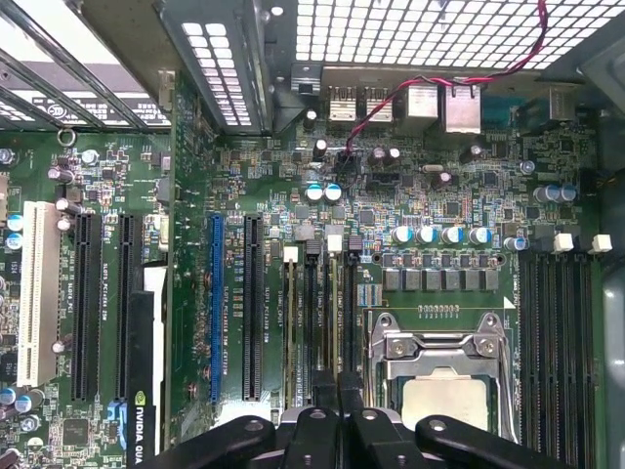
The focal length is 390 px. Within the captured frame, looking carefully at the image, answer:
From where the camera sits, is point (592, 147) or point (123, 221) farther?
point (592, 147)

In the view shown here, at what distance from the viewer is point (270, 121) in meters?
0.19

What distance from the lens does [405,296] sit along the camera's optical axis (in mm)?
200

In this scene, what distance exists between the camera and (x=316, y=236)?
0.20 m

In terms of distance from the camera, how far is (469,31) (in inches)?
5.61

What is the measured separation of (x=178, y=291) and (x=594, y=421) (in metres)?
0.22

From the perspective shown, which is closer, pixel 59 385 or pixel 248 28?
pixel 248 28

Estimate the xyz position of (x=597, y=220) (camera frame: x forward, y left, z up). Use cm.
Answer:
(20.8, -15.6, 1.1)

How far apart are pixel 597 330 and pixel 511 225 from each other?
73 millimetres

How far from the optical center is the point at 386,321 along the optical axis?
7.87 inches

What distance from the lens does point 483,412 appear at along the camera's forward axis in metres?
0.19

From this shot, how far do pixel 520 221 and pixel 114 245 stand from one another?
0.693 feet

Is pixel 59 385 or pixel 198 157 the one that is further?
pixel 59 385

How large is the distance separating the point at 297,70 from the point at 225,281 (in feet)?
0.35

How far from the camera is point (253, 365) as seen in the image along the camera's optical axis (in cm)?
19.2

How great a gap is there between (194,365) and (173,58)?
4.42 inches

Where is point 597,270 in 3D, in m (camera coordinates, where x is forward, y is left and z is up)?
(0.206, -0.154, -0.016)

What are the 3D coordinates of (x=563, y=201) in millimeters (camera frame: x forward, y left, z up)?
(203, -134, 20)

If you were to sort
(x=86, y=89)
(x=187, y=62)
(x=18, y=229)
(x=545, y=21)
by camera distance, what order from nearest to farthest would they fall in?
(x=545, y=21), (x=187, y=62), (x=86, y=89), (x=18, y=229)

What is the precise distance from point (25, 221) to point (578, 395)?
0.946ft

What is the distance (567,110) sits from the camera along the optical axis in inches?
7.30

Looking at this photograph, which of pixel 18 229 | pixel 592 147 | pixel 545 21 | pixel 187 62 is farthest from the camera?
pixel 592 147

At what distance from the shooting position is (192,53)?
0.392ft
